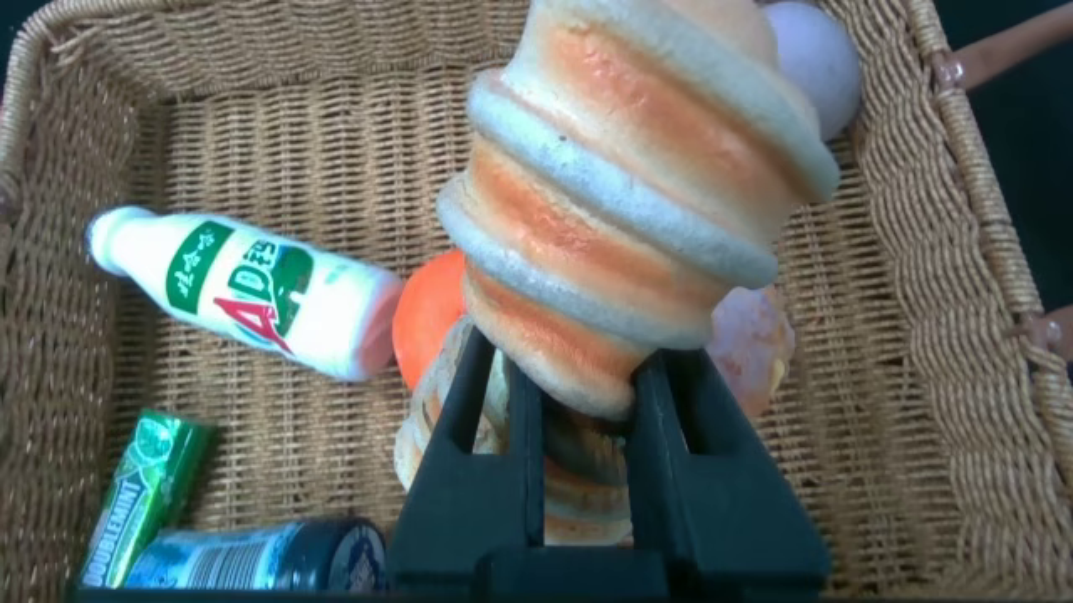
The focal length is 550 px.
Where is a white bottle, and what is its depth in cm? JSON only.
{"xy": [285, 295], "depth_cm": 22.2}
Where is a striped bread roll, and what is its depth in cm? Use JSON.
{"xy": [649, 158], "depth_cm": 7.6}
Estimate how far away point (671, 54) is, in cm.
7.0
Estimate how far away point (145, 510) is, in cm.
23.6
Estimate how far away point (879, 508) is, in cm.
23.8
